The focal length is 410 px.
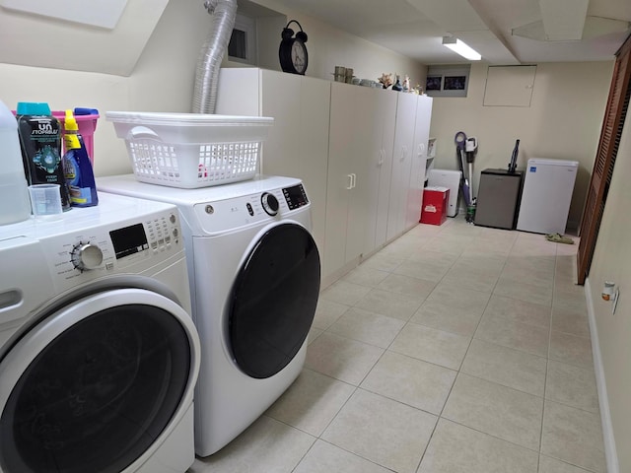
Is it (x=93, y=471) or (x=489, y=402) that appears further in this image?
(x=489, y=402)

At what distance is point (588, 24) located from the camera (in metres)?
3.12

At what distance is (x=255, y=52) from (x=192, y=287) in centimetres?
206

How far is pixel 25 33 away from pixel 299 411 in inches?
71.1

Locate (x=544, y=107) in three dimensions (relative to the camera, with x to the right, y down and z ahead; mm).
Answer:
(2882, -1618, 5199)

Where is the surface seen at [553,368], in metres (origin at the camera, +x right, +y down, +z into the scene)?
(1.32, 0.73, 2.29)

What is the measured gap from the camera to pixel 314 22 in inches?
124

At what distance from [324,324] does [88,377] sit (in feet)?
5.71

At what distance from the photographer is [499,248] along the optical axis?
14.4ft

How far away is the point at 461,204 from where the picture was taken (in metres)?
5.85

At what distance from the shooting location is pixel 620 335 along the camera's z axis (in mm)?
1857

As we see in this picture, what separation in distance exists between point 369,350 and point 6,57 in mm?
2110

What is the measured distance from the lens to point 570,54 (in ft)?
14.4

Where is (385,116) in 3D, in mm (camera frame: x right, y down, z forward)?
(593, -1022, 3529)

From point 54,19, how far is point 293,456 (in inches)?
71.9

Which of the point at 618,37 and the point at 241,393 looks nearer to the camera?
the point at 241,393

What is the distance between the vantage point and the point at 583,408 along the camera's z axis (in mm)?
1972

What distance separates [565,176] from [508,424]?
3.93m

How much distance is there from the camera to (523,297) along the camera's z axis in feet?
10.5

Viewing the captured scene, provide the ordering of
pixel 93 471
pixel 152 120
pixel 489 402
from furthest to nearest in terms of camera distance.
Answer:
pixel 489 402
pixel 152 120
pixel 93 471

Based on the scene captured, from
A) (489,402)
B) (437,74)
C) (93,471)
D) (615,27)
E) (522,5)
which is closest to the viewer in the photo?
(93,471)

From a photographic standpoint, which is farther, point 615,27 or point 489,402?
point 615,27

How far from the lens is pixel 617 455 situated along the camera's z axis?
1.55 metres
